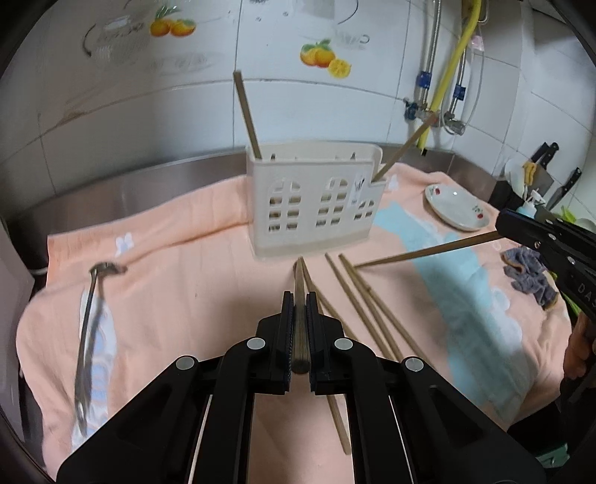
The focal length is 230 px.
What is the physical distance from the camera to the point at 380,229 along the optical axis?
396 millimetres

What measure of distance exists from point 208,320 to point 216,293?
0.04 meters

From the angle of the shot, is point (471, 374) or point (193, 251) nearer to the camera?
point (471, 374)

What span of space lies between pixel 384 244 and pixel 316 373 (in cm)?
33.0

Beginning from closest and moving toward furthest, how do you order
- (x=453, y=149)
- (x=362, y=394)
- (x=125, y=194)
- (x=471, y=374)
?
(x=362, y=394) → (x=471, y=374) → (x=125, y=194) → (x=453, y=149)

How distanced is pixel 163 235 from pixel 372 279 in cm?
30.5

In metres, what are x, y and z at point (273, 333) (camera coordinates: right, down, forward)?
(-0.011, 0.039, 0.091)

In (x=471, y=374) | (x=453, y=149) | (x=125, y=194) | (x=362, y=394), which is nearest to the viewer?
(x=362, y=394)

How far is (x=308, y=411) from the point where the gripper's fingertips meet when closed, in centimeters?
12.8

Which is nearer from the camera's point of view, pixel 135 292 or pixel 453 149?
pixel 135 292

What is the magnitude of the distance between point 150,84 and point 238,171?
0.20m

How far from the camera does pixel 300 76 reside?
0.964ft

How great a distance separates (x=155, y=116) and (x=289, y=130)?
21.7cm

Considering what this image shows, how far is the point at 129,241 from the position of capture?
0.28 m

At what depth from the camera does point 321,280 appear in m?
0.29

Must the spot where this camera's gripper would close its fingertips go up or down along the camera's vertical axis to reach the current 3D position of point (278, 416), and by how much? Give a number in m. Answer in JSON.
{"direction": "down", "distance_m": 0.123}

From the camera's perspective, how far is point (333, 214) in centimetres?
29.7

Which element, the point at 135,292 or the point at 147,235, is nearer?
the point at 135,292

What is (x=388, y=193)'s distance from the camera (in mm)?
495

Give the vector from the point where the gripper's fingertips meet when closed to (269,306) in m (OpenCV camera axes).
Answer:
(-0.035, 0.041, 0.124)

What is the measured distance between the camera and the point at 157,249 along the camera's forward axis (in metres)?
0.28

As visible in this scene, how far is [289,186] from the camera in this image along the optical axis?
0.812 feet

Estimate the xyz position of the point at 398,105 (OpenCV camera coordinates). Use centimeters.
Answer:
(21.3, -29.3, 40.2)

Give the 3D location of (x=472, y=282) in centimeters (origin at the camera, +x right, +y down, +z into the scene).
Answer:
(29.7, 7.2, 30.9)

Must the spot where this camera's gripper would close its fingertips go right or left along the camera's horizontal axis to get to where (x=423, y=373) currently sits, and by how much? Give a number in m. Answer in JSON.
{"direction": "right", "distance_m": 0.041}

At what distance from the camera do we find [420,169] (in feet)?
1.72

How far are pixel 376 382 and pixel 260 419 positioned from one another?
0.16 m
